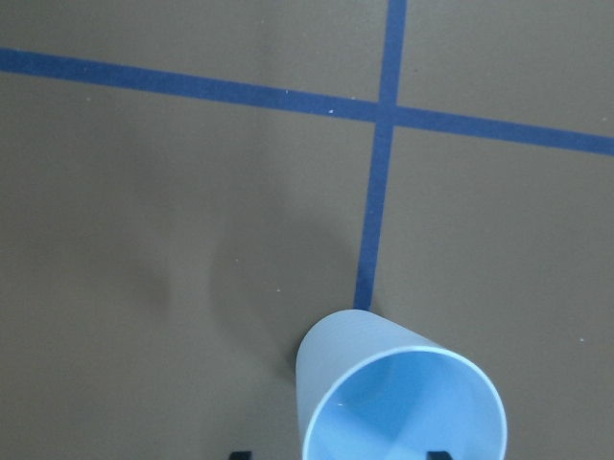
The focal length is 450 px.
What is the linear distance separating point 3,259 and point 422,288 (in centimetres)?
20.9

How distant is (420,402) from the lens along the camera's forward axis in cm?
21.5

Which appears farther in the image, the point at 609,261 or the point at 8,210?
the point at 609,261

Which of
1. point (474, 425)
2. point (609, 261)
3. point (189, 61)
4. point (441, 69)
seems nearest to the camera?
point (474, 425)

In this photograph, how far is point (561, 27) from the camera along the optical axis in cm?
24.1

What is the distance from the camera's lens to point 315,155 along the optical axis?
0.23 metres

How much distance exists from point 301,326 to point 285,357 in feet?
0.06

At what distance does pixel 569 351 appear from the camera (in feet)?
0.88

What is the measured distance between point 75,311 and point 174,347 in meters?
0.05

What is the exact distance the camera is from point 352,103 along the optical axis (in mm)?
226

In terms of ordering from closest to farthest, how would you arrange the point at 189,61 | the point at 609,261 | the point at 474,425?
the point at 474,425, the point at 189,61, the point at 609,261

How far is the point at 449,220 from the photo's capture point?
0.24m

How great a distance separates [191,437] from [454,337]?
0.15 metres

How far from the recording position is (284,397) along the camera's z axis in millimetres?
238

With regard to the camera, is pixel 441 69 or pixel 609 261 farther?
pixel 609 261

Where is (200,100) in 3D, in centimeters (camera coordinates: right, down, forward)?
(-5.1, -6.3, 21.3)

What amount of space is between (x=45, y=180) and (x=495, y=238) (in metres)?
0.23

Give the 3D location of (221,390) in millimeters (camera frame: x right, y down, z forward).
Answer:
(-45, 83, 232)

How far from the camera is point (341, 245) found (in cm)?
23.4

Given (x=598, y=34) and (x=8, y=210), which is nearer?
(x=8, y=210)

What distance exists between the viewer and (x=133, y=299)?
0.22 m

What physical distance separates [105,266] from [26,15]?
0.384 ft

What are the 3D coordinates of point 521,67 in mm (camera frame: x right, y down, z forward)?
(116, -89, 240)
